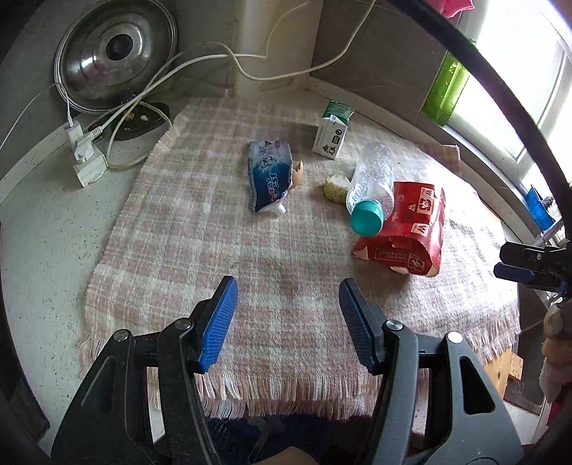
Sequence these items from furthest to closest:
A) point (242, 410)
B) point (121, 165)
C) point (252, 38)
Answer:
point (252, 38) > point (121, 165) > point (242, 410)

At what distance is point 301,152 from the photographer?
33.4 cm

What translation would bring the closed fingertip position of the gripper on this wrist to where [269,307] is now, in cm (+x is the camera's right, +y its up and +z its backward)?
(-1.5, -3.5, -5.4)

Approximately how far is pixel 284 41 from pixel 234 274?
0.49m

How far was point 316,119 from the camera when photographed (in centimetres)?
41.6

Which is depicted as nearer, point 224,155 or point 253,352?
point 253,352

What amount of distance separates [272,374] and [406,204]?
22.6 centimetres

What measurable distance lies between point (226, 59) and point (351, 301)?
1.531 feet

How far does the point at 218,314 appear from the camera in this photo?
0.289 feet

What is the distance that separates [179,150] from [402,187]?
0.32 meters

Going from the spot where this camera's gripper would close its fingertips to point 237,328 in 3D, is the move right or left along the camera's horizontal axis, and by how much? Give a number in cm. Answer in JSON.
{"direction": "left", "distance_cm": 4.1}

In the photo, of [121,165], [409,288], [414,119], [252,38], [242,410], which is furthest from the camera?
[414,119]

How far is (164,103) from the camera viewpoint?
1.196 ft

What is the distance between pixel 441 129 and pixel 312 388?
1.994 ft

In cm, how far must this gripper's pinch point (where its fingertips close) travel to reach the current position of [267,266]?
8.0

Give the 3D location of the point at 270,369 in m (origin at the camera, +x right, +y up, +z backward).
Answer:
(-0.013, -0.118, -0.155)

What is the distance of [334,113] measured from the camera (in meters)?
0.30

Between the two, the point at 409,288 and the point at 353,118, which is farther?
the point at 353,118

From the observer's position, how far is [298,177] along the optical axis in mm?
262

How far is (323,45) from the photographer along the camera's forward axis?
17.73 inches

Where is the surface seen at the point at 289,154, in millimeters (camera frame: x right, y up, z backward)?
(4, 91, -267)

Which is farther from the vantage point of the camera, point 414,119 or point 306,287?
point 414,119

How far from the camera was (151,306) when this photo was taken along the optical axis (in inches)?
6.27

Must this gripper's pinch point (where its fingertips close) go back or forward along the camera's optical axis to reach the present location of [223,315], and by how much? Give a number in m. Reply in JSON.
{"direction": "back", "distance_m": 0.036}

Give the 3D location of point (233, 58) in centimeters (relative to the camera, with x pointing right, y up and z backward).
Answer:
(-8.6, 27.3, -27.4)

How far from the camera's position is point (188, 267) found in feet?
0.63

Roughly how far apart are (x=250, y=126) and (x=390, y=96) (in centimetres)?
38.7
